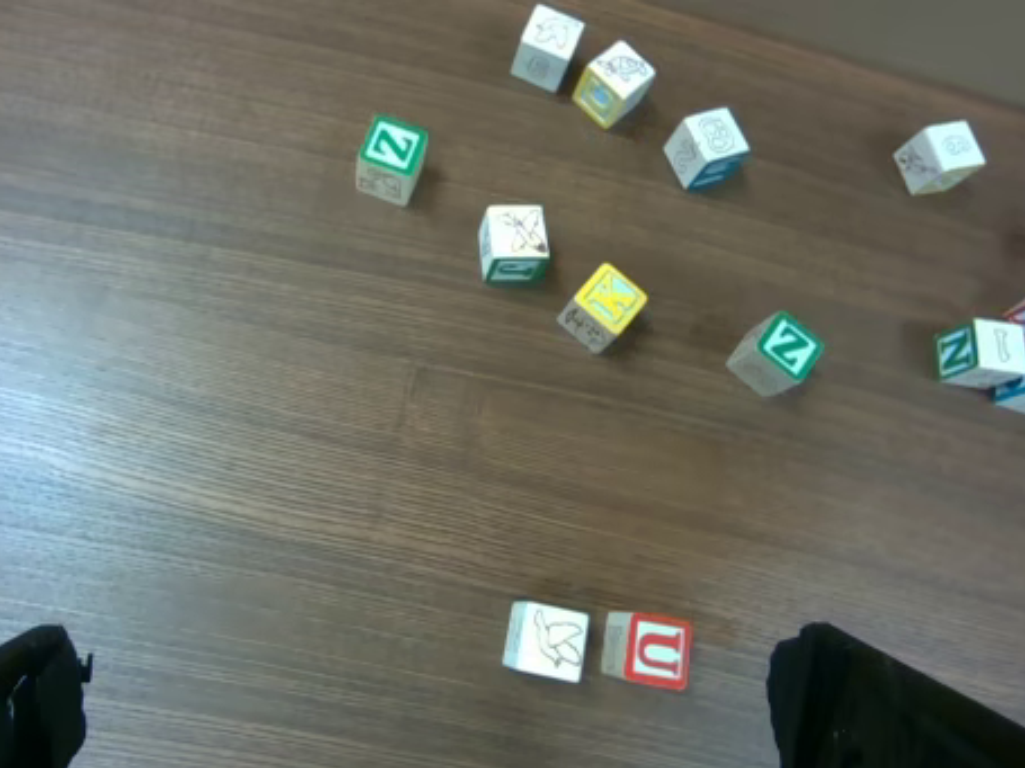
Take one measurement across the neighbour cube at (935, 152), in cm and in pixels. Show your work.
Physical span ≈ 3.9 cm
Opposite edges: (924, 129), (952, 185)
Span in pixels = √((952 - 924)² + (185 - 129)²) = 63 px
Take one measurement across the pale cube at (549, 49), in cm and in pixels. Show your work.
Physical span ≈ 3.1 cm
Opposite edges: (521, 36), (570, 59)
Span in pixels = √((570 - 521)² + (59 - 36)²) = 54 px
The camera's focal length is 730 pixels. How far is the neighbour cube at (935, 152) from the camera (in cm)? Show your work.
Depth = focal length · physical span / span in pixels = 730 · 3.9 / 63 = 45.2 cm
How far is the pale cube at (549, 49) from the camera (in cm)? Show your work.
Depth = focal length · physical span / span in pixels = 730 · 3.1 / 54 = 41.9 cm
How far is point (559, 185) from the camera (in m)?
0.42
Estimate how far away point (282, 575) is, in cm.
34.6
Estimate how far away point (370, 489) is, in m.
0.36
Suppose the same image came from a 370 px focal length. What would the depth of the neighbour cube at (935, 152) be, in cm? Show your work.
Depth = focal length · physical span / span in pixels = 370 · 3.9 / 63 = 22.9 cm
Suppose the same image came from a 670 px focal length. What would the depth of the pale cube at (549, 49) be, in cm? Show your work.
Depth = focal length · physical span / span in pixels = 670 · 3.1 / 54 = 38.5 cm
